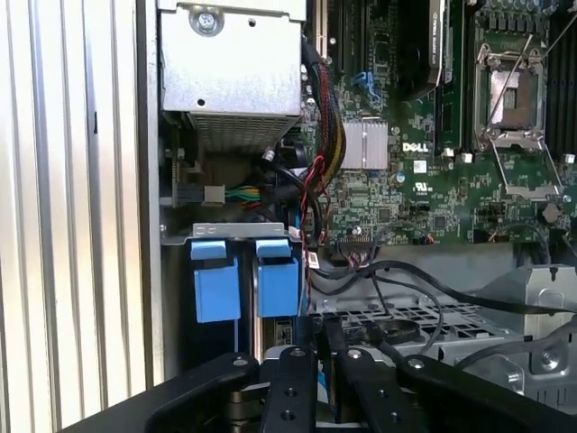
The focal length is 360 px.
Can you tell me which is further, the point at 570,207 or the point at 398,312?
the point at 570,207

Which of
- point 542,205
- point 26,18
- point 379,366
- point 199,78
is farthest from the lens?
point 542,205

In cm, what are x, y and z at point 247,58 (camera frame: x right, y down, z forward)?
(-1.8, -7.3, 16.0)

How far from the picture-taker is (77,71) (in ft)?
0.961

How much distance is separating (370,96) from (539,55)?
186mm

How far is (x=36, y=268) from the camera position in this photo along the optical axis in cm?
29.4

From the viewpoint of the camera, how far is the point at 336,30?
1.002ft

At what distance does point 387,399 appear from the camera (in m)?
0.082

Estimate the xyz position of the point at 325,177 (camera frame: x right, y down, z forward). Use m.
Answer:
(0.027, -0.031, 0.256)

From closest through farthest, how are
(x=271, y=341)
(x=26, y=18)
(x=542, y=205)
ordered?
(x=271, y=341) < (x=26, y=18) < (x=542, y=205)

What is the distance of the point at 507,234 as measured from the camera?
0.357 m

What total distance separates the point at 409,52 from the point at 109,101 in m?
0.252

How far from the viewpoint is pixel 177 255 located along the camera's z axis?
172mm

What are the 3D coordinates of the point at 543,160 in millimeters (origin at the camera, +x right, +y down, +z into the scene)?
(260, -62, 359)

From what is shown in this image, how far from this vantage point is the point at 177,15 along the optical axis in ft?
0.501

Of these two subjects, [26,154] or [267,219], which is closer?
[267,219]

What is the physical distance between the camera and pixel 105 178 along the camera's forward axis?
0.989 ft

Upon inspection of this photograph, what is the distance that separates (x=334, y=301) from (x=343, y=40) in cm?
23.6

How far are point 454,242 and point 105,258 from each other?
0.323m

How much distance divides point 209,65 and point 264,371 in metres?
0.127

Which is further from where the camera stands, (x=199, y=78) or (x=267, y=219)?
(x=267, y=219)

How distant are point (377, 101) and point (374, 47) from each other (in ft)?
0.157

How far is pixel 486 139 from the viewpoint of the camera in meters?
0.340
